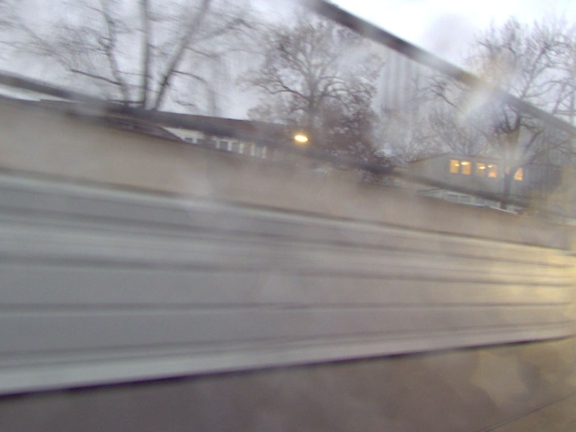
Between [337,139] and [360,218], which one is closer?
[360,218]

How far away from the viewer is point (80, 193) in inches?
89.3

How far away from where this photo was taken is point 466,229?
2334 cm

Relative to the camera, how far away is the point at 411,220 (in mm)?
22534

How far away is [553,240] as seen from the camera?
28.0m

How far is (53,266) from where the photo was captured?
215 centimetres

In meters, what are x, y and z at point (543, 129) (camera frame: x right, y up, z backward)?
(16.13, 5.27, -39.96)

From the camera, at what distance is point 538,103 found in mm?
37347

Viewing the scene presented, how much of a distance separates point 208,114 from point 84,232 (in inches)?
1073

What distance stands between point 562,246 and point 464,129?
15751 millimetres

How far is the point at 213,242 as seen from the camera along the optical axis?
9.03 ft

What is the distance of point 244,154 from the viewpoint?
563 inches

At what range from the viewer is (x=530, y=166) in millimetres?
50824

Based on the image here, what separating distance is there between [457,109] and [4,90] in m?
34.0

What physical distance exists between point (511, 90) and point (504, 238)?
18303 millimetres

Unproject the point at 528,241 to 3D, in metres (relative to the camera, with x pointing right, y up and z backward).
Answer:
(9.59, -0.99, -25.15)

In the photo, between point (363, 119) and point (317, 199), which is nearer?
point (317, 199)

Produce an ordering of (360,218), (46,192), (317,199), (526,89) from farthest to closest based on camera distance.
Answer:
(526,89)
(360,218)
(317,199)
(46,192)

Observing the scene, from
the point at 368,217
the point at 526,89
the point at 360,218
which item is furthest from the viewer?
the point at 526,89

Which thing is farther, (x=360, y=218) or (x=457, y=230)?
(x=457, y=230)

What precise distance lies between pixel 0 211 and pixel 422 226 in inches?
852

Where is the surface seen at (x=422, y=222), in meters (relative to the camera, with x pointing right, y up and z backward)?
(4.94, -0.26, -22.80)

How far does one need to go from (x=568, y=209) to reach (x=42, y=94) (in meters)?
8.98
